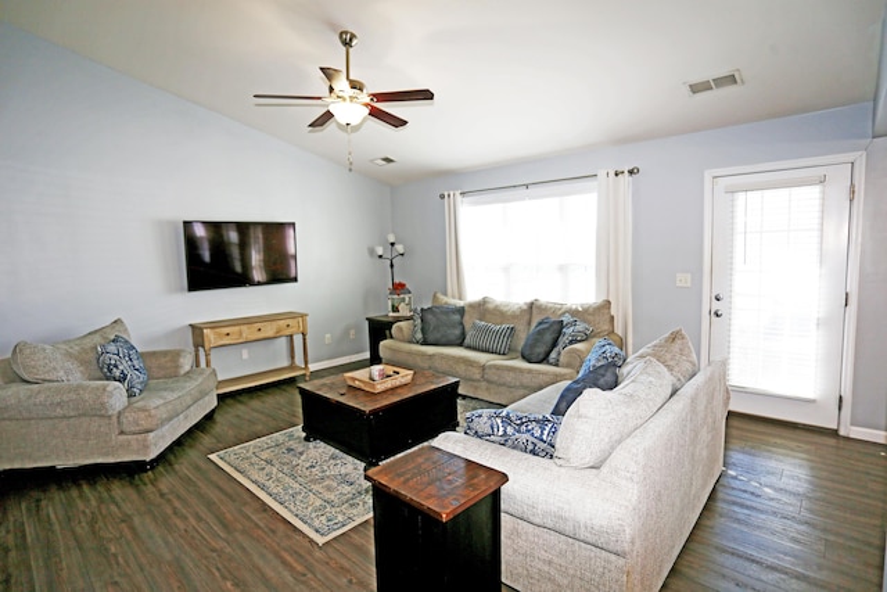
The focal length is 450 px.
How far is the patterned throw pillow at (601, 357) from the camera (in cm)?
250.4
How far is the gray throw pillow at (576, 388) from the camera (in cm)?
221.5
